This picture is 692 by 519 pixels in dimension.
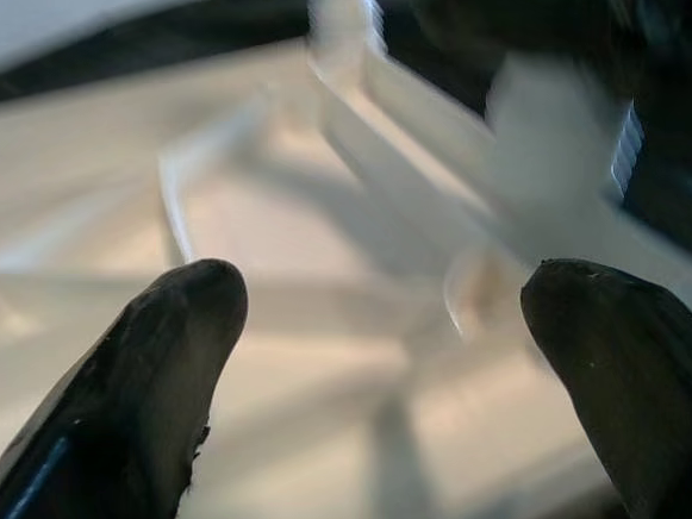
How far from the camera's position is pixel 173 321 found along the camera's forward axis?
0.071m

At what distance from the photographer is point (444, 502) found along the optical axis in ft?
0.442

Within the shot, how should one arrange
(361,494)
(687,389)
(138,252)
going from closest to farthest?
(687,389) < (361,494) < (138,252)

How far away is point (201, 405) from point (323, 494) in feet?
0.225

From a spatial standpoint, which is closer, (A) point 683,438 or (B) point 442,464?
(A) point 683,438

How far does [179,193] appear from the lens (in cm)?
25.7

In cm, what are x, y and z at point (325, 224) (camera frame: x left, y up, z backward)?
(1.0, 1.7, -23.6)

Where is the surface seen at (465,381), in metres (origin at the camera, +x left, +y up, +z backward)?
(-0.039, -0.040, -0.159)

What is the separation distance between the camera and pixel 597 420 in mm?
80

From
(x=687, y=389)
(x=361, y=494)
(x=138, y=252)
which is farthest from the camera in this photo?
(x=138, y=252)

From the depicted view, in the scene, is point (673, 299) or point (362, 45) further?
point (362, 45)

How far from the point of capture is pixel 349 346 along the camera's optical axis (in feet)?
0.559

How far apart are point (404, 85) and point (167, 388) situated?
279mm

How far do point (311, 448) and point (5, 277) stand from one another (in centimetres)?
15.4

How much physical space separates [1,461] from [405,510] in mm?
106

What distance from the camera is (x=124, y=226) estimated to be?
23.1 centimetres

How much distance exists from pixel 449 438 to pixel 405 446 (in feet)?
0.044

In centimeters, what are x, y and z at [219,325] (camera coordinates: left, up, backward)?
(2.3, -1.2, -9.0)

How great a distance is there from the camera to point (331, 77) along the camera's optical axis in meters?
0.344

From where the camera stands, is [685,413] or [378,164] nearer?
[685,413]

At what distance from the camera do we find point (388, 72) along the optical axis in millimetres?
321

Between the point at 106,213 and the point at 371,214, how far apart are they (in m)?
0.129

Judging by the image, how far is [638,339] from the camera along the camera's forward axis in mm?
68
